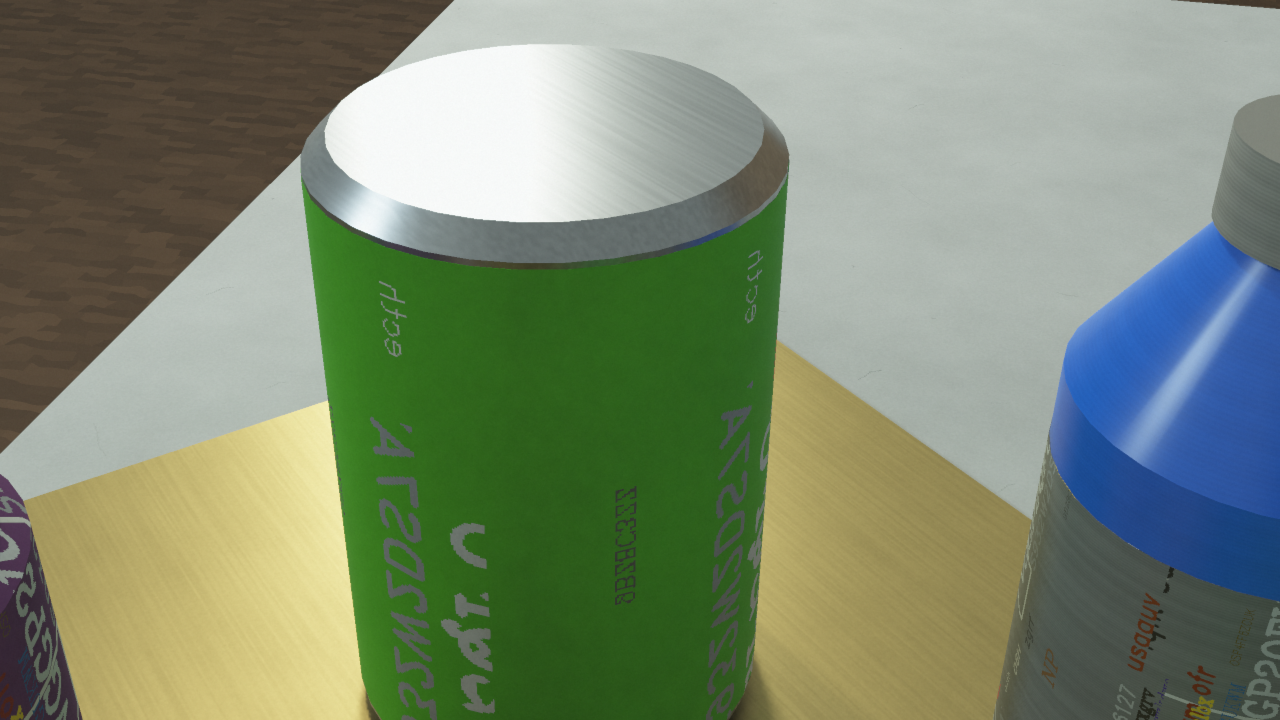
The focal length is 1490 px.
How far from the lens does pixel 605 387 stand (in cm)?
20.8

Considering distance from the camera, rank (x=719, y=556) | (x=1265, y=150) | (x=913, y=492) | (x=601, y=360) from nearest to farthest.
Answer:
(x=1265, y=150)
(x=601, y=360)
(x=719, y=556)
(x=913, y=492)

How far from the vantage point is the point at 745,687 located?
0.270m

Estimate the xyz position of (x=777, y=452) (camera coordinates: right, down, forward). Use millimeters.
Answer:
(32, 21, 341)

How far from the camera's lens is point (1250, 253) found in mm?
186

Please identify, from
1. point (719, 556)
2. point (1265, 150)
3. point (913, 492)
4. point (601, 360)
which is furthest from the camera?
point (913, 492)

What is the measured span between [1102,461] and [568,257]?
0.076 meters

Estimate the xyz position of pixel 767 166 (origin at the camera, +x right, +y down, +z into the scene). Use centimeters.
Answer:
(1.9, -2.8, 21.7)

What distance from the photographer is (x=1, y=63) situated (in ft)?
8.240

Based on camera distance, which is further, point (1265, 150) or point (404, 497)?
point (404, 497)

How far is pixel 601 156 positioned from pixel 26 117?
233.9 centimetres

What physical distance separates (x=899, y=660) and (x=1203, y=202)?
238 mm

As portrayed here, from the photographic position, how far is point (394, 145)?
8.55 inches

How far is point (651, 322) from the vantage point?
0.673 ft

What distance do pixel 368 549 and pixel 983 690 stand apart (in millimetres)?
119

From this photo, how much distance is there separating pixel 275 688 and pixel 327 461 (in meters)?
0.071

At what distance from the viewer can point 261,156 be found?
2.212 m

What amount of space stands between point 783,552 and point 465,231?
0.452 ft

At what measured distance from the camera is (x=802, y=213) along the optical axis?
17.66 inches

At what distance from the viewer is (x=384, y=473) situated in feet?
0.740

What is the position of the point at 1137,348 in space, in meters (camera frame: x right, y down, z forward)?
(0.066, -0.002, 0.198)
